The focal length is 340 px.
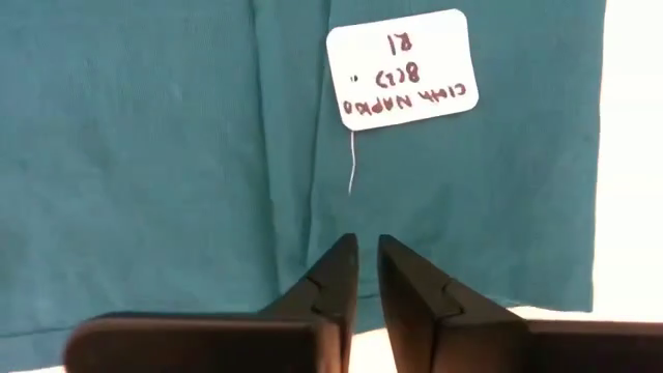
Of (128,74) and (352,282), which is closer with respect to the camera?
(352,282)

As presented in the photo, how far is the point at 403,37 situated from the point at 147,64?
0.092 m

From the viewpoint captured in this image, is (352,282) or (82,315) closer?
(352,282)

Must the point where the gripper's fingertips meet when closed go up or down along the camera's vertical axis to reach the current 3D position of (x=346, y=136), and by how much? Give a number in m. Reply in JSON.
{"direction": "up", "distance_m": 0.040}

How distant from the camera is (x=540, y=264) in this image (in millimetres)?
133

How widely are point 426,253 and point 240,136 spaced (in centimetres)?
8.2

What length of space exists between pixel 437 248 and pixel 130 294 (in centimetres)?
11.5

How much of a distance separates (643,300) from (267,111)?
0.548 ft

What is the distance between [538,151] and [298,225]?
0.098 m

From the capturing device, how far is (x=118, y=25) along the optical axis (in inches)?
4.57

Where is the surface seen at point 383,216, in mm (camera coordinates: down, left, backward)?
(10, -19, -127)

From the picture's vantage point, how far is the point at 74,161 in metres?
0.117

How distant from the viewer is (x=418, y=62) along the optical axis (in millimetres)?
123

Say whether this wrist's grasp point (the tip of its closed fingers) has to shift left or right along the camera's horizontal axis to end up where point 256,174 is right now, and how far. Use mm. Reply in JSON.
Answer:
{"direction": "left", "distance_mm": 38}

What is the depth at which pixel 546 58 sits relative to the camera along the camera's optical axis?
0.421ft

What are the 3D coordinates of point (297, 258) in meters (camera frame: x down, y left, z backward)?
(0.025, 0.014, -0.126)

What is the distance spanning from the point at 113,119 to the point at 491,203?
0.472ft

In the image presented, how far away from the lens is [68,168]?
117 mm

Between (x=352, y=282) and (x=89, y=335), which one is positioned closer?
(x=89, y=335)

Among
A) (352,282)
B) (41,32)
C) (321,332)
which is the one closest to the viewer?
(321,332)

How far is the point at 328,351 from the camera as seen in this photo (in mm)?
40

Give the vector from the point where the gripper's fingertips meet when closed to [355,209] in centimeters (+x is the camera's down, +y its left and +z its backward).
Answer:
(-1.2, 0.2, -1.7)

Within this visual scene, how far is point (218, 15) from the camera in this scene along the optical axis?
0.388 feet

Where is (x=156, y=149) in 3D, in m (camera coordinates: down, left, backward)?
(-0.014, 0.063, -0.119)

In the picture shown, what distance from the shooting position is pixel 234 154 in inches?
4.75

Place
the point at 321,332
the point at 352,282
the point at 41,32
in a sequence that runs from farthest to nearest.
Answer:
the point at 41,32, the point at 352,282, the point at 321,332

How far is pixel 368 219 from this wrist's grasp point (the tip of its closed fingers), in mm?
19
